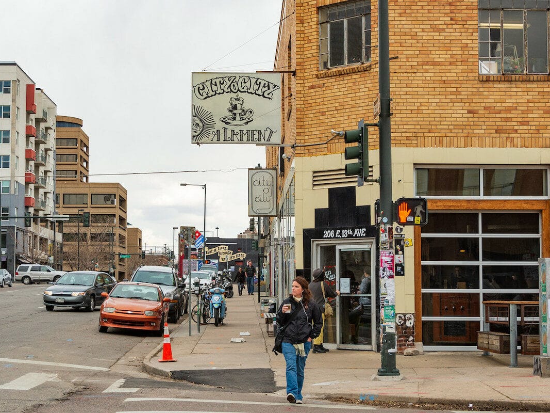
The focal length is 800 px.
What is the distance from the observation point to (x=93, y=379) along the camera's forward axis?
1271 centimetres

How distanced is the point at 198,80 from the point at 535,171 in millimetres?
7406

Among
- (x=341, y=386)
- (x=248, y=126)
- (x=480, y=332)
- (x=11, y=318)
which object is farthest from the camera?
(x=11, y=318)

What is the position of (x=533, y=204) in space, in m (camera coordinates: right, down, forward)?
(5.16, -0.04, 16.26)

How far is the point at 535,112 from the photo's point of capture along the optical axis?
16.3 m

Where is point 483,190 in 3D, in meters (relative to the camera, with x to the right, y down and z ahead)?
(4.16, -0.32, 16.21)

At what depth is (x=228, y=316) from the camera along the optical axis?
2932 centimetres

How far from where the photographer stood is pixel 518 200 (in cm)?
1619

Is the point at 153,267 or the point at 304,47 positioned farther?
the point at 153,267

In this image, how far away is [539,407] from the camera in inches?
403

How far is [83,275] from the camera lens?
3009 cm

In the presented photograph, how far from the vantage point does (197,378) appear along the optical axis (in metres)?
13.1

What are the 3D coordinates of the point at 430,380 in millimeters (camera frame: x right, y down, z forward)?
(2300, 2581, 12022)

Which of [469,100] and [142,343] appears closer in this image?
[469,100]

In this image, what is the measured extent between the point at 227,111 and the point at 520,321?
754 centimetres

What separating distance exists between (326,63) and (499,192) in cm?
448

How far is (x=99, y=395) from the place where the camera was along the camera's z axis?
11.0 meters

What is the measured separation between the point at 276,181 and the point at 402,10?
8.36m

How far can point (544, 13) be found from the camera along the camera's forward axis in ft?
54.5

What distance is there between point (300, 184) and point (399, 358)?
14.0 ft

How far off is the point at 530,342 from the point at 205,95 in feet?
27.9

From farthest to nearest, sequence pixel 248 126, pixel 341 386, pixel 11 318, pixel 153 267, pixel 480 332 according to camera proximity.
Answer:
1. pixel 153 267
2. pixel 11 318
3. pixel 248 126
4. pixel 480 332
5. pixel 341 386
